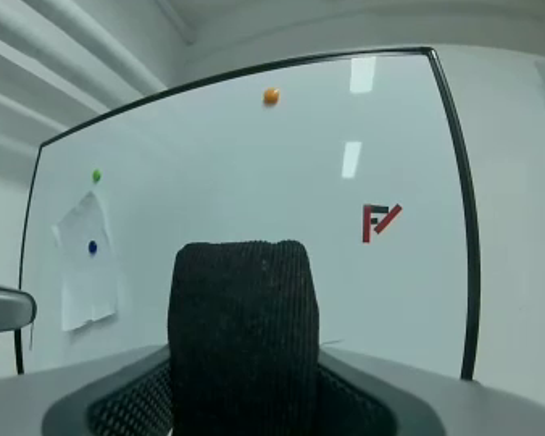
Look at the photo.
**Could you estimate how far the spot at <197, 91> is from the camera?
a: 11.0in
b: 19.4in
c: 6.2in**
b: 19.4in

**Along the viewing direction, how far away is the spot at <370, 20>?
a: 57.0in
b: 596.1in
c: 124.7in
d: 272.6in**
a: 57.0in

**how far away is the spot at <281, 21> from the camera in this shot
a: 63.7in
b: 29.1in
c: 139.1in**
a: 63.7in

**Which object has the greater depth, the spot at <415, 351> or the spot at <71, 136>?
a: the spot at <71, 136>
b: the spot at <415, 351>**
a: the spot at <71, 136>

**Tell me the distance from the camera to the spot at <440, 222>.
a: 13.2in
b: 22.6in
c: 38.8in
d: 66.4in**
a: 13.2in

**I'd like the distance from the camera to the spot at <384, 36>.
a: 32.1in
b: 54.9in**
b: 54.9in

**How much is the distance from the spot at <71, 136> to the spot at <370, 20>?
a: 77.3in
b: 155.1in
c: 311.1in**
a: 77.3in

